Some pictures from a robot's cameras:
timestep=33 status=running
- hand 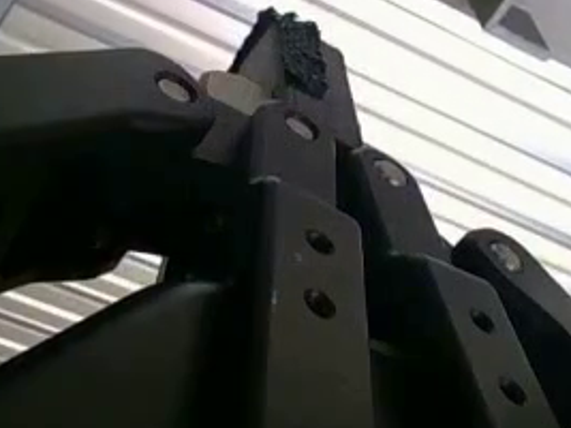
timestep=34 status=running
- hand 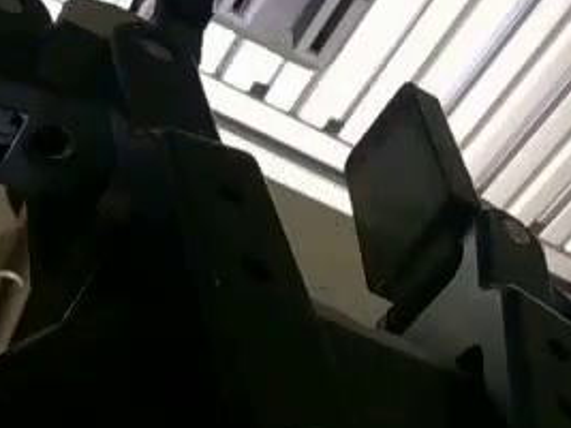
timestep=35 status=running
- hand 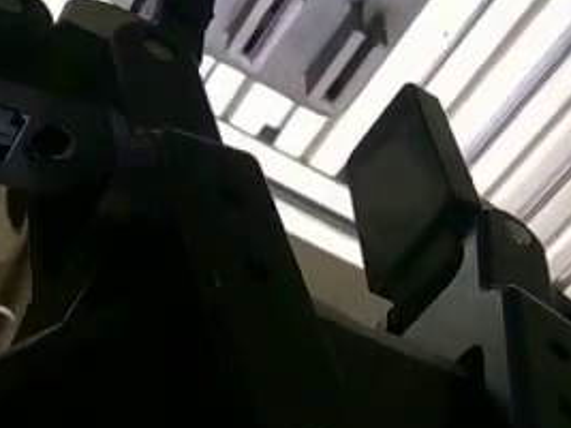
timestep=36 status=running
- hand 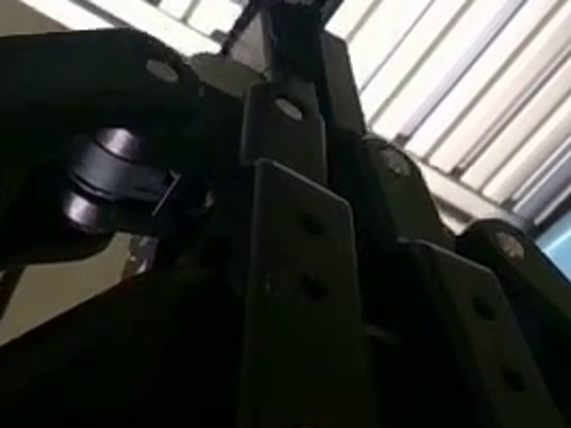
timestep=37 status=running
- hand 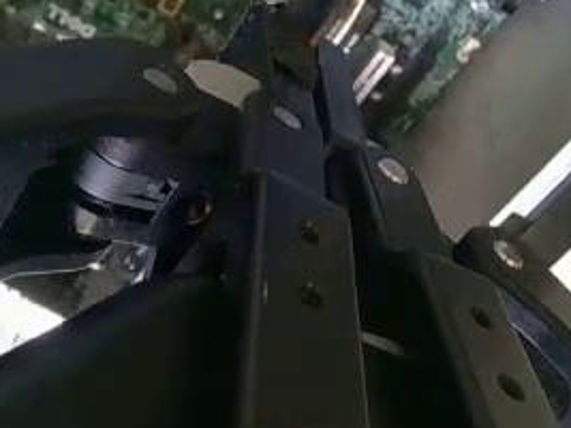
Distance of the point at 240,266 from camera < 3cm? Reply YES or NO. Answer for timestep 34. NO.
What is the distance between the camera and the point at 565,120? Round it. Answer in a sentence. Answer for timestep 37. In camera coordinates, the point at 565,120 has a depth of 32cm.
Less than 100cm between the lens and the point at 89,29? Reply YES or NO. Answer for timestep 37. YES.
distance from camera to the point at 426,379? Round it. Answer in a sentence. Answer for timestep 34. The z-distance from the camera to the point at 426,379 is 9cm.
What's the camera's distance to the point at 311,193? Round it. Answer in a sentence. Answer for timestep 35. The point at 311,193 appears at a camera distance of 38cm.
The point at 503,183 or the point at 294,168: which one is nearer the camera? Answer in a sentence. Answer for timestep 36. Comparing how far the point at 503,183 and the point at 294,168 are from the camera, the nearer is the point at 294,168.
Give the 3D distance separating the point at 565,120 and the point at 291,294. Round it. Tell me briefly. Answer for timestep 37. Straight-line distance, the point at 565,120 to the point at 291,294: 26cm.
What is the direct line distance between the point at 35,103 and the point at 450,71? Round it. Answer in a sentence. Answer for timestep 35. Going straight from the point at 35,103 to the point at 450,71 covers 27cm.
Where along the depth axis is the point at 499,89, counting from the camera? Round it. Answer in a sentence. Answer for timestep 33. The image puts the point at 499,89 at a depth of 41cm.
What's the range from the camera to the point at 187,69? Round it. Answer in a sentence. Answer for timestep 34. The distance from the camera to the point at 187,69 is 11cm.
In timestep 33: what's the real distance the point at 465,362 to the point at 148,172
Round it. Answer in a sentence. The direct distance between the point at 465,362 and the point at 148,172 works out to 4cm.
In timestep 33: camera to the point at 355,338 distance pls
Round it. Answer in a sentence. The distance from the camera to the point at 355,338 comes out to 8cm.
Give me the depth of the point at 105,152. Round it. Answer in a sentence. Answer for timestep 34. Along the camera's viewing axis, the point at 105,152 is 10cm out.
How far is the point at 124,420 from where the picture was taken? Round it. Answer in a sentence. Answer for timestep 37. The depth of the point at 124,420 is 7cm.
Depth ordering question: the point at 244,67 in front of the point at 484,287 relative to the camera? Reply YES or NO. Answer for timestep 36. NO.
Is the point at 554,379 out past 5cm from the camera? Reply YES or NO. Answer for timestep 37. YES.
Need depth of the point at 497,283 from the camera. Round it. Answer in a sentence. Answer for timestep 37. From the lens, the point at 497,283 is about 11cm away.
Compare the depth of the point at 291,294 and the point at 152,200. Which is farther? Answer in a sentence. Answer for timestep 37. Given the point at 291,294 and the point at 152,200, the farther one from the lens is the point at 152,200.
